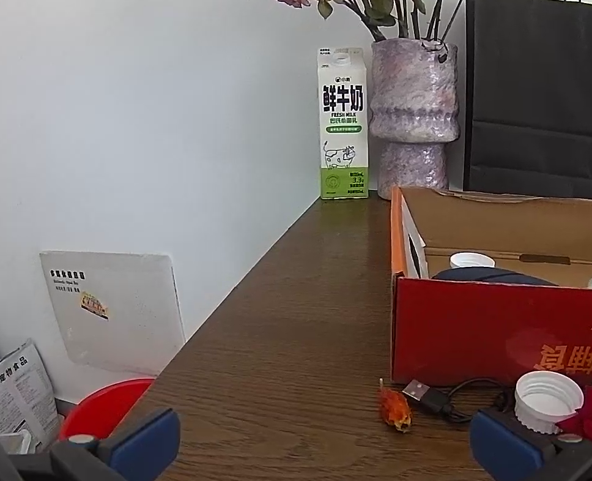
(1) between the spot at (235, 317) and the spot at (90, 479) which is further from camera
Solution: spot at (235, 317)
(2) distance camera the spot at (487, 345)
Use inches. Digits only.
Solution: 9.4
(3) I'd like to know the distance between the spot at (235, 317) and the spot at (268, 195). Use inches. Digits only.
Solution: 19.9
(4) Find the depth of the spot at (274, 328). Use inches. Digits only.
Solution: 13.4
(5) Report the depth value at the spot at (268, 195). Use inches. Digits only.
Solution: 33.3
